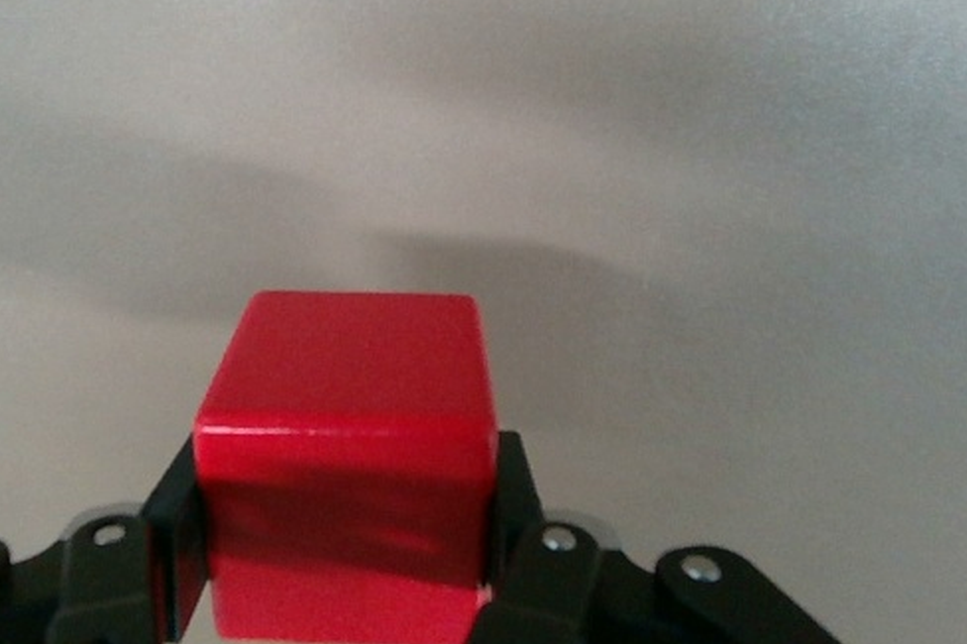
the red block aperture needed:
4.8 cm.
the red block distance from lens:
12.2 cm.
